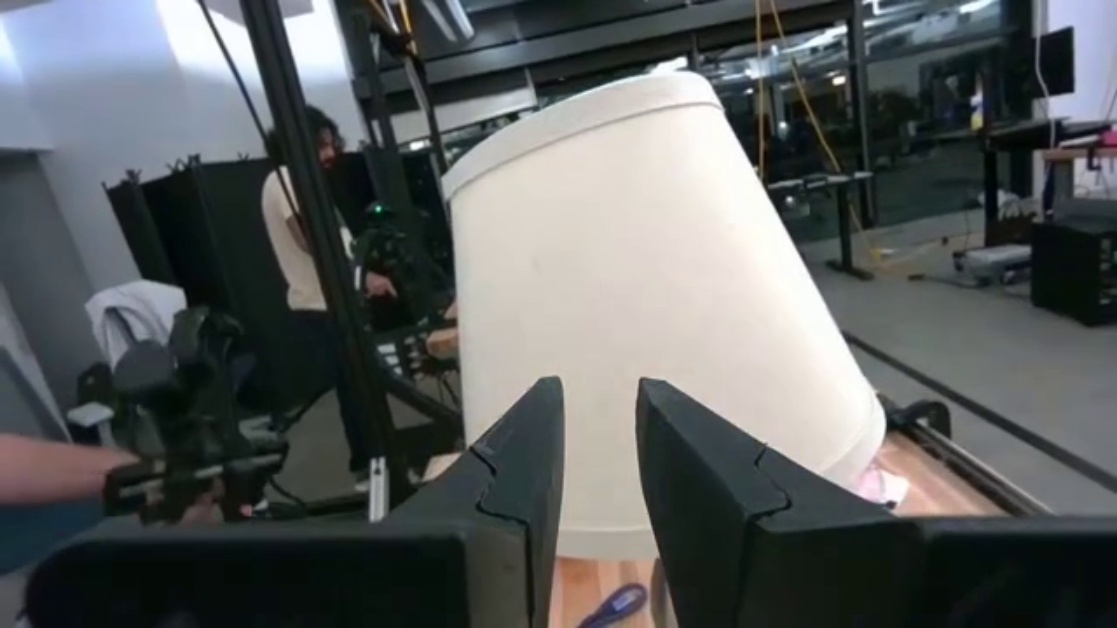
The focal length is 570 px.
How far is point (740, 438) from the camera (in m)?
0.080
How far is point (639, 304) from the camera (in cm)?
25.2
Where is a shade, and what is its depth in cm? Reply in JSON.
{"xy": [599, 456], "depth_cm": 26.0}
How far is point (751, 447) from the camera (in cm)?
7.8
